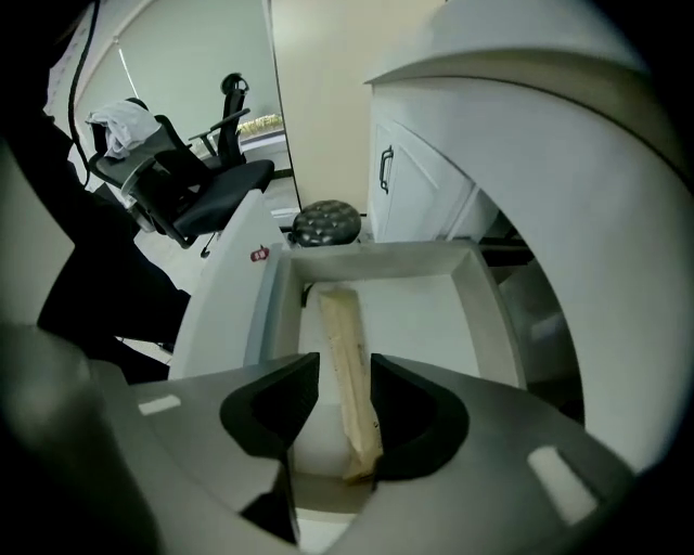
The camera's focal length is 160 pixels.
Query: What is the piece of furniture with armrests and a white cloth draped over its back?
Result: A swivel office chair
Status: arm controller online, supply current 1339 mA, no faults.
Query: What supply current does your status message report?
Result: The reported supply current is 1339 mA.
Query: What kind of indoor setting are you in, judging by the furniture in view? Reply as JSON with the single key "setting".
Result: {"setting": "office-like room"}
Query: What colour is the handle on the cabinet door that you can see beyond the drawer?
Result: The cabinet door's handle is black.
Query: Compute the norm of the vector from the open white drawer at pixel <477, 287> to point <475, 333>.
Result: Roughly 0.051 metres.
